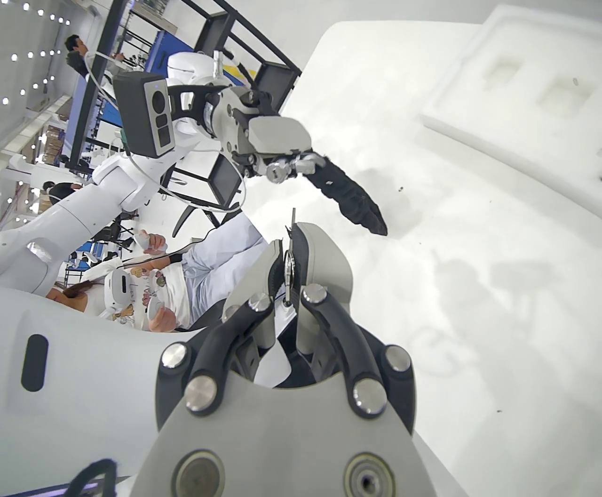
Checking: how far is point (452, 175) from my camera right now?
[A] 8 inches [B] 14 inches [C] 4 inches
[B] 14 inches

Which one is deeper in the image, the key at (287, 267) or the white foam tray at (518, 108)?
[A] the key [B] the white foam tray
[B] the white foam tray

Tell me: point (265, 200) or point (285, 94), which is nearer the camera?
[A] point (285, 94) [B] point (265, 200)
[B] point (265, 200)

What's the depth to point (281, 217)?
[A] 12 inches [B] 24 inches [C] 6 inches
[B] 24 inches

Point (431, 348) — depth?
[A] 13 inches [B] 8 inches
[A] 13 inches

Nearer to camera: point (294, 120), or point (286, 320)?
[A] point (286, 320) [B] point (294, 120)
[B] point (294, 120)

